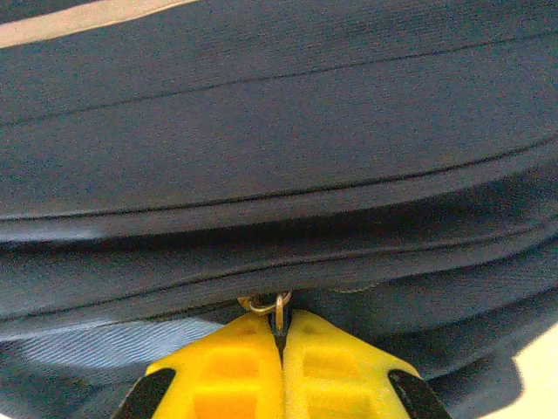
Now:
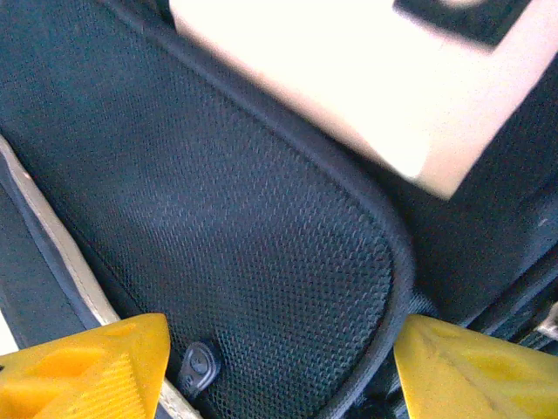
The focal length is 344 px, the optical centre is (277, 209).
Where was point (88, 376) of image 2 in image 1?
on the gripper
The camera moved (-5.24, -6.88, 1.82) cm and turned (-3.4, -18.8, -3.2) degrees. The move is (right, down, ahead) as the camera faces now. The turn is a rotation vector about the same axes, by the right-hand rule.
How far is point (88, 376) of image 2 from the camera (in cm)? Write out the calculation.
In image 1: it moves with the camera, so can't triangulate
Estimated depth ≈ 6.1 cm
